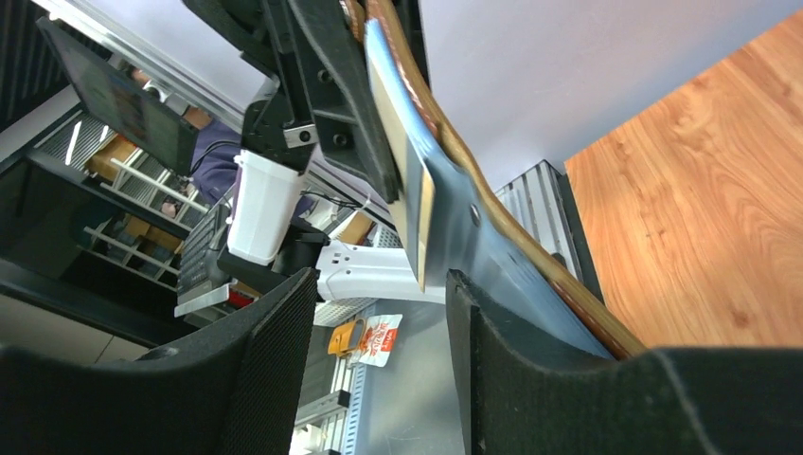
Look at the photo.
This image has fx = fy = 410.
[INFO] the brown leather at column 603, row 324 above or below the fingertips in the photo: below
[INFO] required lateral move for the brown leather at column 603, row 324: right
